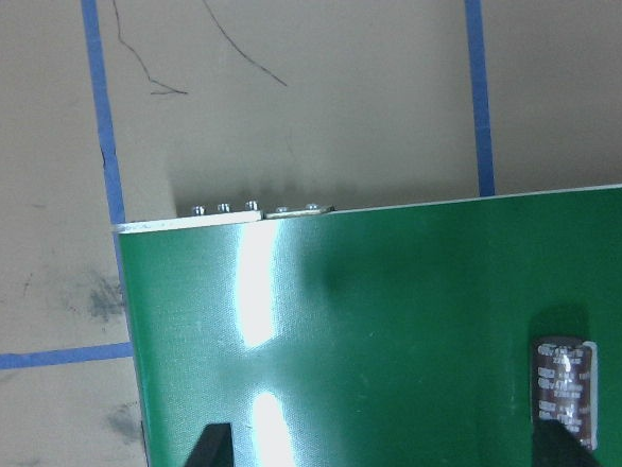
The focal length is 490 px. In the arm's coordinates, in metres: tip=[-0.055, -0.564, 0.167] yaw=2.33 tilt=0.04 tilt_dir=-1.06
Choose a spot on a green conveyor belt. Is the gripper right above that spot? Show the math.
Green conveyor belt: pixel (357, 340)
Going straight down, the gripper lands at: (371, 347)
Gap right in the picture ~ -0.008 m
Gap up in the picture ~ 0.003 m
Picture right, in the arm's axes = (cos(yaw), sin(yaw)) = (cos(2.33), sin(2.33)) = (-0.688, 0.725)
Picture up, in the arm's axes = (-sin(yaw), cos(yaw)) = (-0.725, -0.688)
Move = gap right * picture right + gap up * picture up = -0.008 * (-0.688, 0.725) + 0.003 * (-0.725, -0.688) = (0.003, -0.008) m
Target = tip + move = (-0.055, -0.564) + (0.003, -0.008) = (-0.052, -0.572) m
Distance to move = sqrt(0.003**2 + (-0.008)**2) = 0.009 m
Lined up (within 0.02 m)? 0.009 < 0.02, so yes
